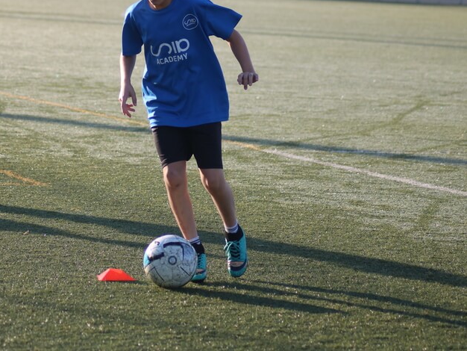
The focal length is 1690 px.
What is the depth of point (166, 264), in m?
7.926
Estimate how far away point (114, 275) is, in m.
8.125
